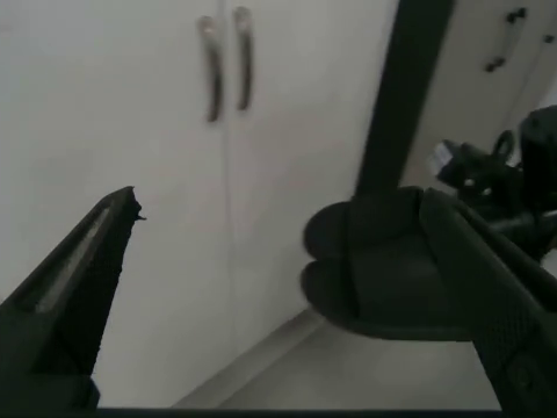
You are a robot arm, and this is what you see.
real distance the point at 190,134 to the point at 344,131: 20 centimeters.
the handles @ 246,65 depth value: 26 centimeters.
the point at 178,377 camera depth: 36 centimeters.
